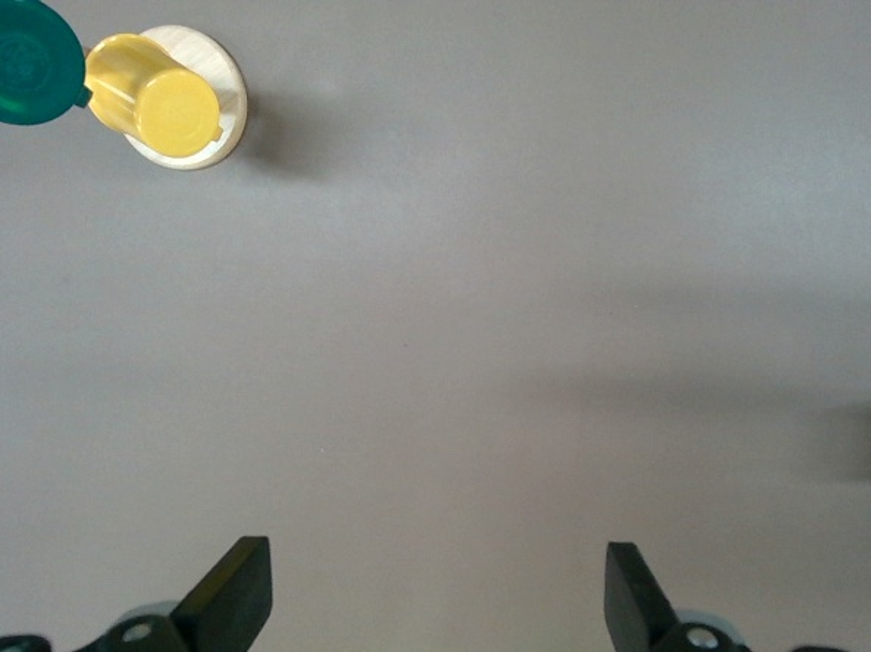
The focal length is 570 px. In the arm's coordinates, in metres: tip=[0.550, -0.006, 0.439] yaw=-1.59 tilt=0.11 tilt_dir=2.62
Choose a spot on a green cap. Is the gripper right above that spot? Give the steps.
Green cap: pixel (40, 50)
Spot straight below the gripper: (487, 339)
Offset right in the image ≈ -0.212 m
Offset up in the image ≈ 0.196 m
Image right, in the arm's axes = (cos(yaw), sin(yaw)) = (cos(-1.59), sin(-1.59)) = (-0.019, -1.000)
Image up, in the arm's axes = (-sin(yaw), cos(yaw)) = (1.000, -0.019)
Move = offset right · image right + offset up · image up = -0.212 · (-0.019, -1.000) + 0.196 · (1.000, -0.019) = (0.200, 0.208) m
Goal = tip + move = (0.550, -0.006) + (0.200, 0.208) = (0.750, 0.202) m
Distance to move = √(0.200² + 0.208²) = 0.289 m
Lined up (within 0.02 m)? 0.289 ≥ 0.02, so no
